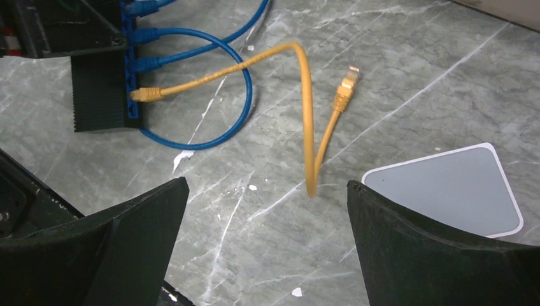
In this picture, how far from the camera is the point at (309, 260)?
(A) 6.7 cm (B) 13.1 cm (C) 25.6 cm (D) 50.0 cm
(C)
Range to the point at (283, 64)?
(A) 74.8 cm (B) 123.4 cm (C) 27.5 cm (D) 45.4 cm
(C)
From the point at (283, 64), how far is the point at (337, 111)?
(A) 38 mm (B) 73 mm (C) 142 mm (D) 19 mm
(B)
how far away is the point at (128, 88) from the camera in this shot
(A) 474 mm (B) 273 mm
(B)
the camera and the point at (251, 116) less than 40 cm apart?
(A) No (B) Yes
(B)
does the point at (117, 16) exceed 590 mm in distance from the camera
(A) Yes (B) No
(B)
